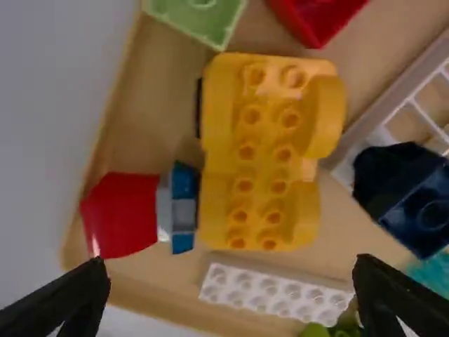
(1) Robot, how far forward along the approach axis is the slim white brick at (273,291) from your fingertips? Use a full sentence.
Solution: The slim white brick at (273,291) lies ahead of the gripper tips, along the gripper axis, by 2.1in.
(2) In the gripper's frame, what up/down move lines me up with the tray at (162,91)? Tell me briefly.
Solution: It's 1.9in up.
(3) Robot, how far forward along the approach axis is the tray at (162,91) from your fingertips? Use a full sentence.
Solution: The tray at (162,91) lies ahead of the gripper tips, along the gripper axis, by 2.6in.
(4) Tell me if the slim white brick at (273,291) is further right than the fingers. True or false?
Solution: True
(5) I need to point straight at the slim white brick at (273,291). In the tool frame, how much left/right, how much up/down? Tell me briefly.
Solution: Move the gripper 1.1in to the right and 2.9in down.
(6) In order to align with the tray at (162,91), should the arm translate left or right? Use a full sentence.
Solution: To grasp the tray at (162,91), the jaws have to slide left.
